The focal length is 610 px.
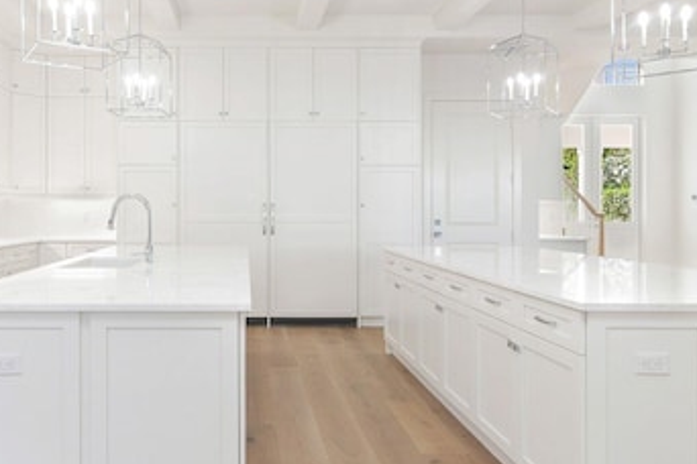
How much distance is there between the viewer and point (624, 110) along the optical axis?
9.03 meters

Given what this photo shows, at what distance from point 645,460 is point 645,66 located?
1876mm

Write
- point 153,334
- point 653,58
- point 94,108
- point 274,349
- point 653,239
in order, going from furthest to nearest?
point 653,239
point 94,108
point 274,349
point 653,58
point 153,334

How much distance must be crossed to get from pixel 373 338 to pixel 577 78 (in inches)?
178

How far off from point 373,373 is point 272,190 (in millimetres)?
2159

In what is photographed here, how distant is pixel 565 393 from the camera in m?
2.20

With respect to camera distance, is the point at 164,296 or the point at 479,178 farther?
the point at 479,178

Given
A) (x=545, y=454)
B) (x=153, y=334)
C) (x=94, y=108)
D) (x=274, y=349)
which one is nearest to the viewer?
(x=153, y=334)

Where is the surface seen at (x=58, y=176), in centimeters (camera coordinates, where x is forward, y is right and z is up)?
(554, -285, 55)

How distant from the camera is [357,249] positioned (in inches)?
229

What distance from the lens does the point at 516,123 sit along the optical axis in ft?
21.7

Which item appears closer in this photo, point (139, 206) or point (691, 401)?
point (691, 401)

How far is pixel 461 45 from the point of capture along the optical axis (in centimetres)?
625

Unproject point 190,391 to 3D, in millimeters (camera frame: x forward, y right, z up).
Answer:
(1893, -512, -513)

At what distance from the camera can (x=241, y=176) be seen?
559 cm

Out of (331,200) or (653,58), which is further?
(331,200)

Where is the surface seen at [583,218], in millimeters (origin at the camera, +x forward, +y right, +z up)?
(9033, 3142, 191)

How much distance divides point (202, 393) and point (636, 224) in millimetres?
8279

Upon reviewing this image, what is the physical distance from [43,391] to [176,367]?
432mm

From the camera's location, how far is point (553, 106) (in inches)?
168

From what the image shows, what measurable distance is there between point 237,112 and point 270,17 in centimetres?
93

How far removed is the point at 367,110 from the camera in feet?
19.0

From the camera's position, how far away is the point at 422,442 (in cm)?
304
